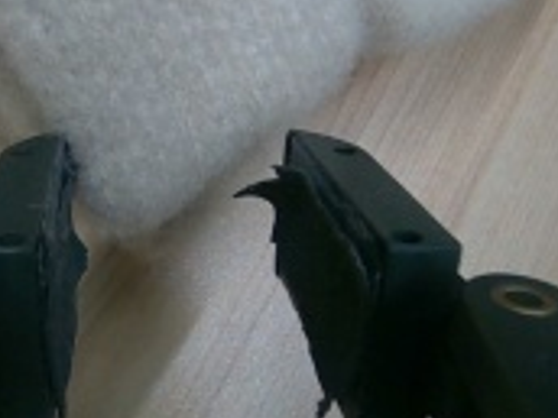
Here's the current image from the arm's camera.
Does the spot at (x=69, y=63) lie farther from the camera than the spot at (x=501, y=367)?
Yep
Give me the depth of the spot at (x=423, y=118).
15.4 cm
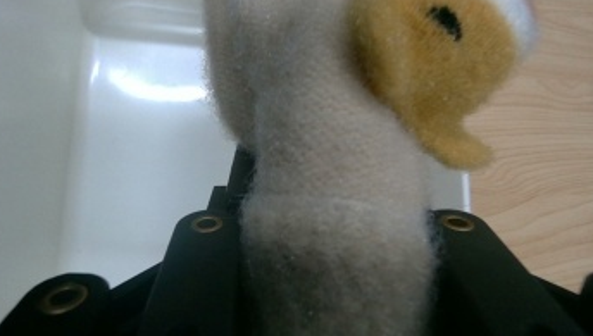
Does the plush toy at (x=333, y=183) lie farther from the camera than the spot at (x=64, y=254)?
Nope
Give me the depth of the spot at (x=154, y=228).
21.7 cm
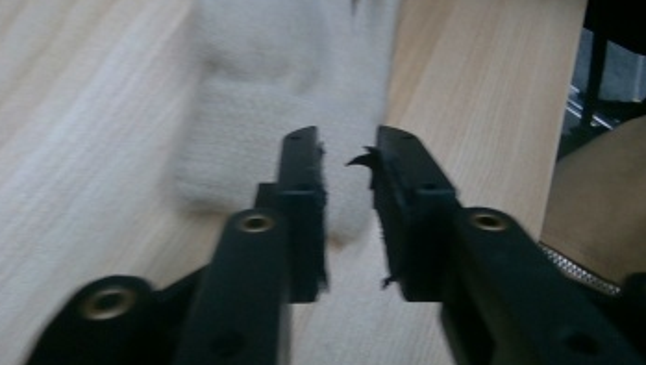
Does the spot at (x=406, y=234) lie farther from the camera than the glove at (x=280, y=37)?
Nope
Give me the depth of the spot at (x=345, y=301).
15.2 cm
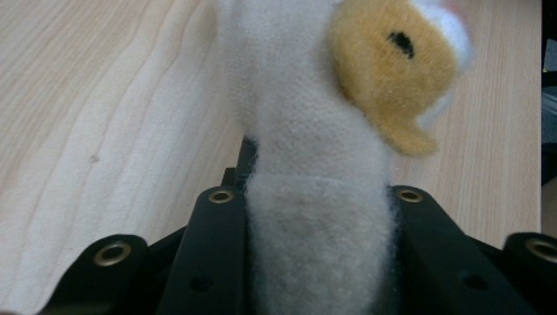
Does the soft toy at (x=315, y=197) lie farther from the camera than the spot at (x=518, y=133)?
Nope
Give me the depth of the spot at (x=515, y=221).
15.7 cm
